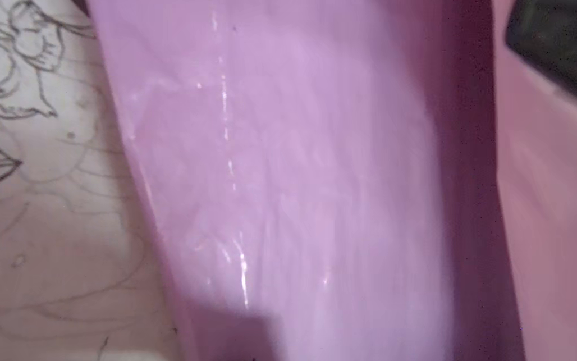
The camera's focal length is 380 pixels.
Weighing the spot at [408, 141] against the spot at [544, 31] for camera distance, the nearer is the spot at [544, 31].
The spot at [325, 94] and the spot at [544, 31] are 5 cm apart.
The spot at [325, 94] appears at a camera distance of 10 cm.
